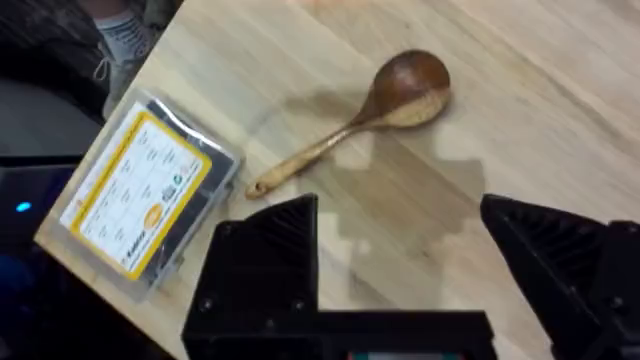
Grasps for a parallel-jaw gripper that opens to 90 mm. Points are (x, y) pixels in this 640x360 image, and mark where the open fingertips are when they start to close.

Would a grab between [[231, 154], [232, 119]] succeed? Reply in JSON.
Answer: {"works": false, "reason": "misses"}

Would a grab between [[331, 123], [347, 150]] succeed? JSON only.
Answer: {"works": true}

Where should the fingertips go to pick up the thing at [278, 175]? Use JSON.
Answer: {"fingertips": [[332, 120], [346, 152]]}

